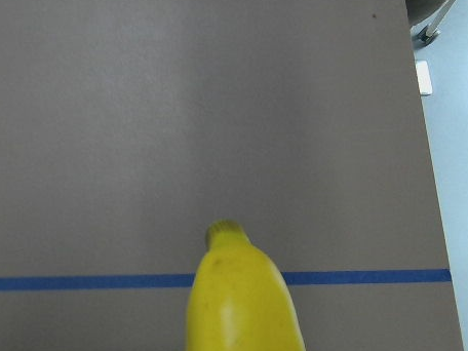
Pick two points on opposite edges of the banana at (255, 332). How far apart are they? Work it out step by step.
True span ≈ 3.0 cm
Opposite edges: (187, 332), (300, 332)
Span in the image = 300 - 187 = 113 px
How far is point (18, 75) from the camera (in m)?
0.41
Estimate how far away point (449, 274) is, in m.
0.38
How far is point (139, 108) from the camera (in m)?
0.41
